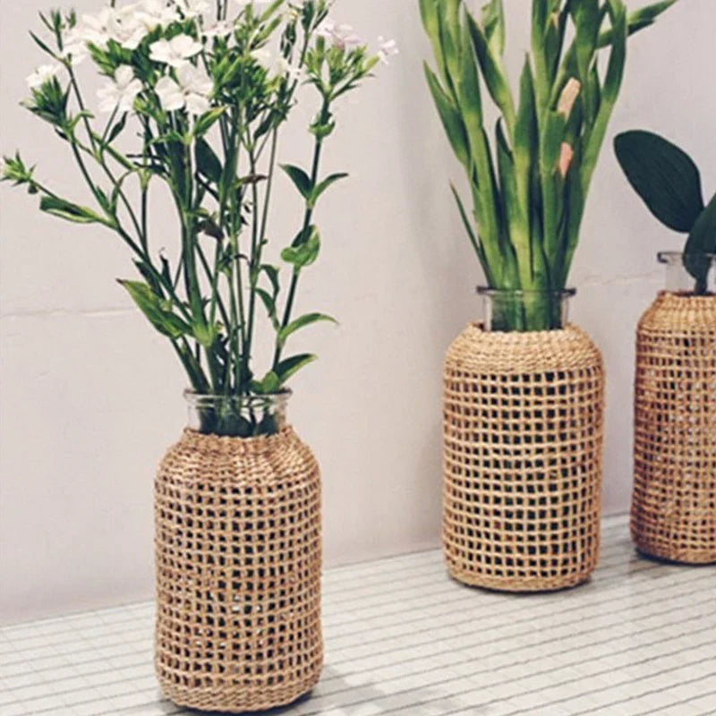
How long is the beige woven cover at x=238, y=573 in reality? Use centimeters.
16.0
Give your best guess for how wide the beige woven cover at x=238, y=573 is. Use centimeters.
9.5
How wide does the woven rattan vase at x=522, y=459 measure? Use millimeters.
108
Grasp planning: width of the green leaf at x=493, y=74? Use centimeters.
1.5
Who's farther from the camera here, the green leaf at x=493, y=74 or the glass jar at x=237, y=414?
green leaf
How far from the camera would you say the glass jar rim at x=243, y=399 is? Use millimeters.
1282
